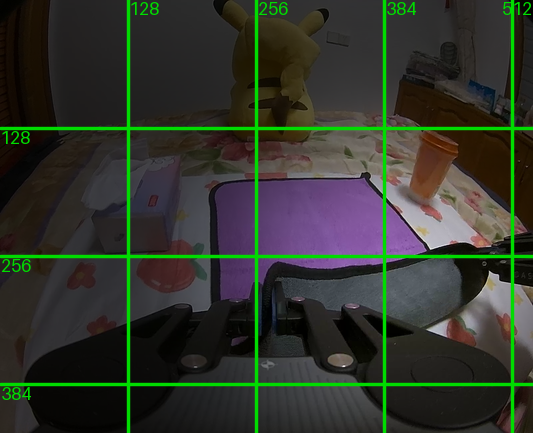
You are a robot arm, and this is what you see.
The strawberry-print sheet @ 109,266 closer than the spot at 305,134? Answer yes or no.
yes
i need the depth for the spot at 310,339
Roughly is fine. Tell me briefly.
The spot at 310,339 is at a depth of 3 inches.
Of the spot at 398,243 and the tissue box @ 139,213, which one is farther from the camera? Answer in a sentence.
Between the tissue box @ 139,213 and the spot at 398,243, the greater distance from the camera belongs to the spot at 398,243.
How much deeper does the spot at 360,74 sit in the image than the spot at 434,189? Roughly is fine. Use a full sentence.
The depth of the spot at 360,74 minus the depth of the spot at 434,189 comes out to 42 inches.
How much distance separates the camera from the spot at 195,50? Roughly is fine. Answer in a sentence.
From the lens, the spot at 195,50 is about 46 inches away.
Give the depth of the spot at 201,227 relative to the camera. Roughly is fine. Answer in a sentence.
The photo places the spot at 201,227 at a depth of 12 inches.
